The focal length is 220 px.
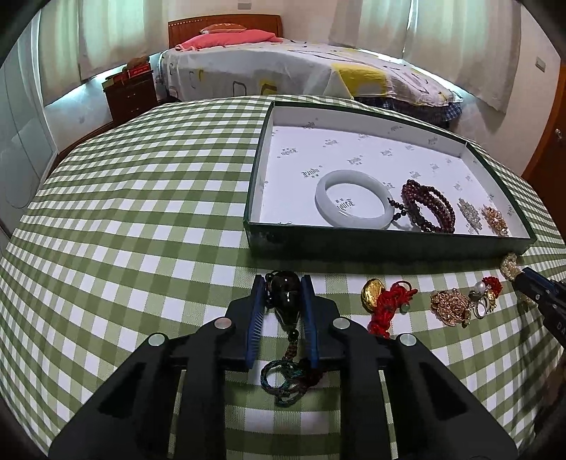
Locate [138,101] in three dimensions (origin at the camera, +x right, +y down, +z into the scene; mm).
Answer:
(-1254, -1095, 1338)

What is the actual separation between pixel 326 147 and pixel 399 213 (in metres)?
0.120

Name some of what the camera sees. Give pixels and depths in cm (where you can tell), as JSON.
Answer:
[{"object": "white bangle", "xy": [354, 202]}, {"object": "gold brooch", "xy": [448, 306], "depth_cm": 11.5}, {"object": "wooden door", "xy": [552, 124]}, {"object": "dark pendant", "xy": [287, 295], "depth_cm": 11.2}, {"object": "dark nightstand", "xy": [129, 94], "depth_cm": 123.1}, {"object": "red knot charm", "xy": [387, 304], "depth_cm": 11.5}]

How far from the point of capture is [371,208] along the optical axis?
0.577ft

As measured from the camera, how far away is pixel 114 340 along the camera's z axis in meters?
0.095

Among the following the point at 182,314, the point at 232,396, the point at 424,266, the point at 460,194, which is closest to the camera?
the point at 232,396

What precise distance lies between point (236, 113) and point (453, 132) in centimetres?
174.5

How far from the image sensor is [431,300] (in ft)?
0.405

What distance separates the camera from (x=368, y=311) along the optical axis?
0.121 meters

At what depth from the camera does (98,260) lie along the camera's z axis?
13.0 cm

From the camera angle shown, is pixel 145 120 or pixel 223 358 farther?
pixel 145 120

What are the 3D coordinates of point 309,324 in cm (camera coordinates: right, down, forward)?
(1.0, 3.7, 7.8)

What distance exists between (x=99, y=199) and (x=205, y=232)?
151 millimetres

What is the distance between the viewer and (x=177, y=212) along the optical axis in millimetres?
167

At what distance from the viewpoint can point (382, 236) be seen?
0.387 feet

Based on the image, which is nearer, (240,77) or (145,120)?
(145,120)

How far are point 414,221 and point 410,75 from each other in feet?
3.856

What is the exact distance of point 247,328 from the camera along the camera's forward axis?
0.075 metres
